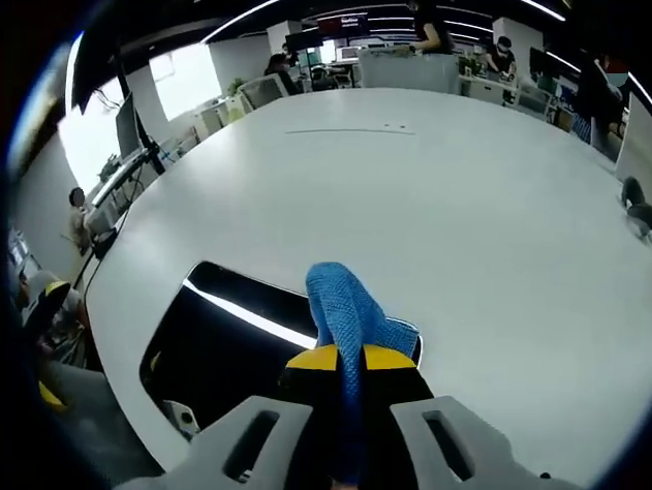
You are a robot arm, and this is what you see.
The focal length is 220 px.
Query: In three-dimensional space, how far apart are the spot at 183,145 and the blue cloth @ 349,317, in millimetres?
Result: Roughly 5022 millimetres in a straight line.
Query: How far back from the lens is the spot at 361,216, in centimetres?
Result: That's 21.6 centimetres.
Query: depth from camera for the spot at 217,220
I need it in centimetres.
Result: Depth: 26.7 centimetres.
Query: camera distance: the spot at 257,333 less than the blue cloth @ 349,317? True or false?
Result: false
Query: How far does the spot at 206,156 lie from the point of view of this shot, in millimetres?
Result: I'd estimate 516 millimetres.
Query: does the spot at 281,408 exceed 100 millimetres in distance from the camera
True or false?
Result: false
